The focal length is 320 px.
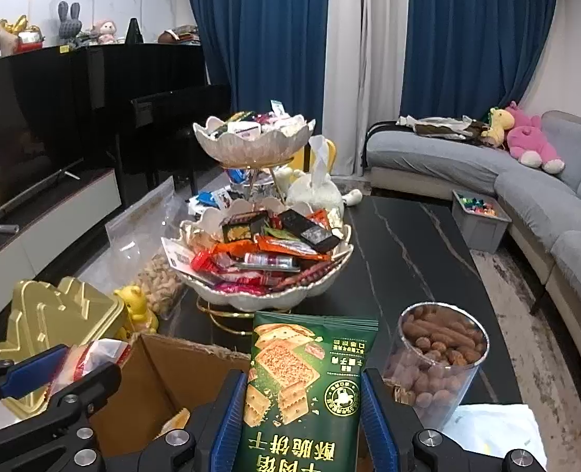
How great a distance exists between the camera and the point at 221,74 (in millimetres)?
2404

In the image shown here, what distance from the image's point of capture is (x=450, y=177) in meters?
1.593

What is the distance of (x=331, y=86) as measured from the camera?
220.0 cm

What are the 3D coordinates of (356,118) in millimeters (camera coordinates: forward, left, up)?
(2273, -476, 895)

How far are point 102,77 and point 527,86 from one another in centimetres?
296.8

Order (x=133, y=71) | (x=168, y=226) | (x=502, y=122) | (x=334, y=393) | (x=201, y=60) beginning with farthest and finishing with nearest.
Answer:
(x=201, y=60), (x=502, y=122), (x=133, y=71), (x=168, y=226), (x=334, y=393)

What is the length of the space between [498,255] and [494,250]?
4.2 cm

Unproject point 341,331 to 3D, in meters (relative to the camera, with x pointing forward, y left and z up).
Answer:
(0.122, -0.020, -0.038)

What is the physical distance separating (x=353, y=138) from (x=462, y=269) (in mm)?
1909

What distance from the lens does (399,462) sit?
0.195 feet

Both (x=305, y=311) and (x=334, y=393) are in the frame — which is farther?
(x=305, y=311)

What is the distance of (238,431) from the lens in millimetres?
90

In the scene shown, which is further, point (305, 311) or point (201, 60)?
point (201, 60)

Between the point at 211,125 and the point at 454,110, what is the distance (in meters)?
2.289

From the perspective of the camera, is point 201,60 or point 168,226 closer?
point 168,226

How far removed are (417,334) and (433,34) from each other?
247.4 cm

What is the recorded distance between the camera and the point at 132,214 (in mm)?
476

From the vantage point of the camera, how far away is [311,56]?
6.951 ft

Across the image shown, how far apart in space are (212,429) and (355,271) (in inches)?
21.62

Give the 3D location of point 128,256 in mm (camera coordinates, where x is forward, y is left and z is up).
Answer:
(458, 253, -23)

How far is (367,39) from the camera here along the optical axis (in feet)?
6.611

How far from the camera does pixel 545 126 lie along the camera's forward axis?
69.64 inches

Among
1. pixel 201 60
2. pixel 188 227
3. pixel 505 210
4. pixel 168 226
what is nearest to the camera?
pixel 188 227
